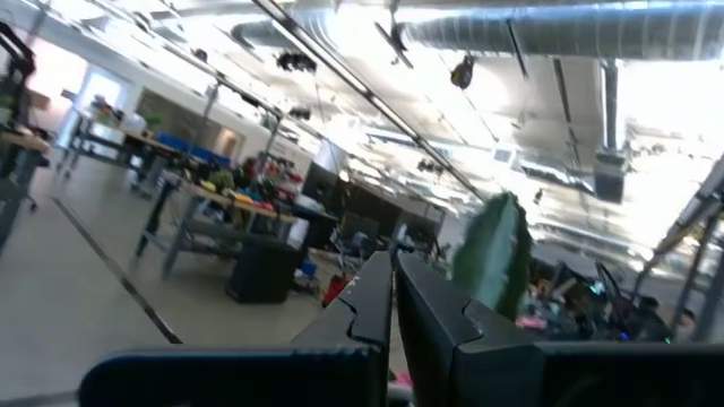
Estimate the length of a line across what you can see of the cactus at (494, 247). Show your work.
Real size ≈ 5.8 cm
Edge pixels: (465, 233), (529, 265)
Apparent size = √((529 − 465)² + (265 − 233)²) = 72 px
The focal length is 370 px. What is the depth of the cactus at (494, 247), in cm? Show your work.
Depth = focal length × real size / apparent size = 370 × 5.8 / 72 = 29.8 cm
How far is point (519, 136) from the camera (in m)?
3.684
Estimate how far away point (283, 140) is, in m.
4.863
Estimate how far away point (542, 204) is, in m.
4.077
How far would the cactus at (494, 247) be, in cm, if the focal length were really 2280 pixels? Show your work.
Depth = focal length × real size / apparent size = 2280 × 5.8 / 72 = 183.7 cm
